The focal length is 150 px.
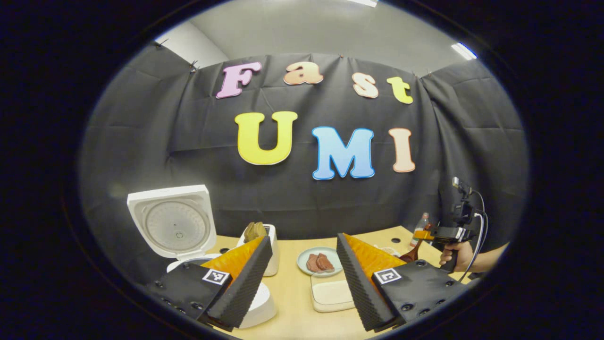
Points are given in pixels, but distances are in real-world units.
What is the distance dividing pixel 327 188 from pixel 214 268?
30.66 inches

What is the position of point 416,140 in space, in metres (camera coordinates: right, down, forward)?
(0.713, -0.221, 0.722)

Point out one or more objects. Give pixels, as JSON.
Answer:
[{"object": "white chopstick holder", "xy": [272, 255]}, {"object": "dark wooden spoon", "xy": [409, 255]}, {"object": "white rice cooker", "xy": [174, 222]}]

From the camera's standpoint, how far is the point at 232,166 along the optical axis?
79.3 cm

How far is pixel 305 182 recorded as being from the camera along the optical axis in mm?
820

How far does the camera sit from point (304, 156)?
2.645 ft

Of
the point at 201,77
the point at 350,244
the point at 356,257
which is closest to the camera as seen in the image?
the point at 356,257

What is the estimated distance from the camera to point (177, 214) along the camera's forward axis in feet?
0.945

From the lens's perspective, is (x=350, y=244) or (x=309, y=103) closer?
(x=350, y=244)

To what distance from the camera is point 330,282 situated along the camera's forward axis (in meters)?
0.415

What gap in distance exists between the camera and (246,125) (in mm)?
781

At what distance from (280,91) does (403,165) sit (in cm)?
90.1

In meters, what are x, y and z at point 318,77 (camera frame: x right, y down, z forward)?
(0.104, -0.692, 0.783)

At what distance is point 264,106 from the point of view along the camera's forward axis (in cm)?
79.2

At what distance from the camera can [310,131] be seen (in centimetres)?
80.1

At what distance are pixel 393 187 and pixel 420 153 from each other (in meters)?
0.304

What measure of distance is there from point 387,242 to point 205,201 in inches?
34.51

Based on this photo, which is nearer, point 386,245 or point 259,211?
point 386,245
